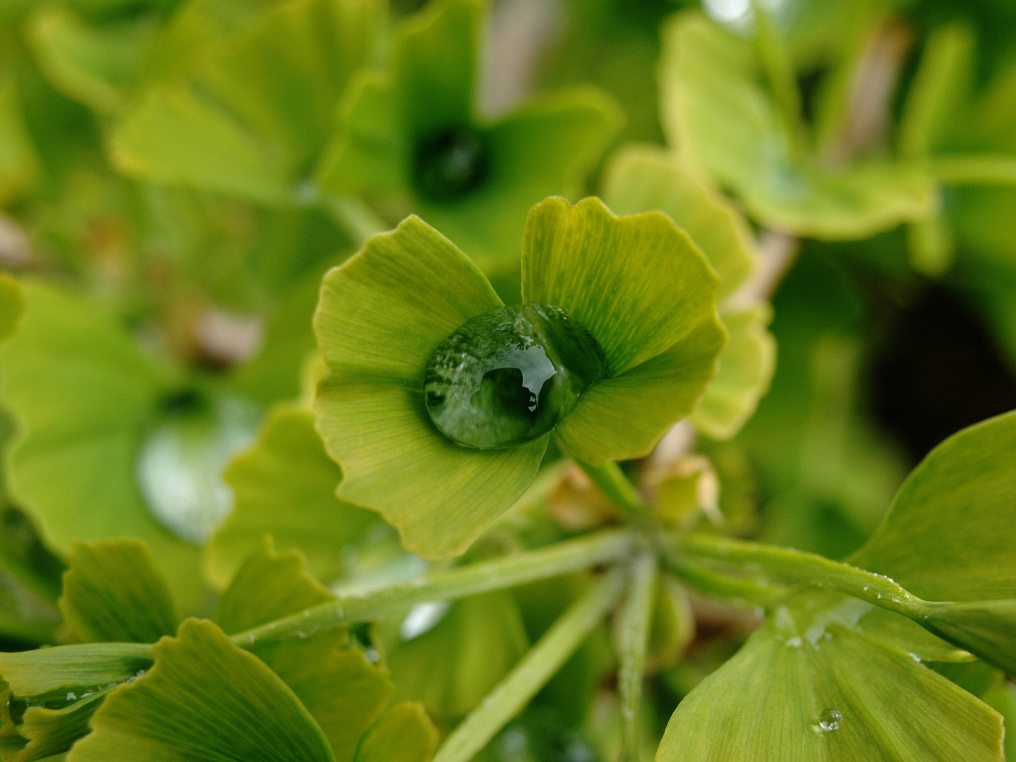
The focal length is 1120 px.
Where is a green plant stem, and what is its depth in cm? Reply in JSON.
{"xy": [449, 584], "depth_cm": 5.5}
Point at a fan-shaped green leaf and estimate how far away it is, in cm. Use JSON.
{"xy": [388, 390], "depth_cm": 4.9}
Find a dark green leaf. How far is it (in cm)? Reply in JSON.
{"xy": [116, 593], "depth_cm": 5.4}
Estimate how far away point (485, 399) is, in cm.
4.8
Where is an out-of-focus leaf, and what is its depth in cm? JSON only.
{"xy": [764, 144], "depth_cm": 8.5}
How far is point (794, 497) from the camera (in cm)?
10.5
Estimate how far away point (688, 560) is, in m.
0.064
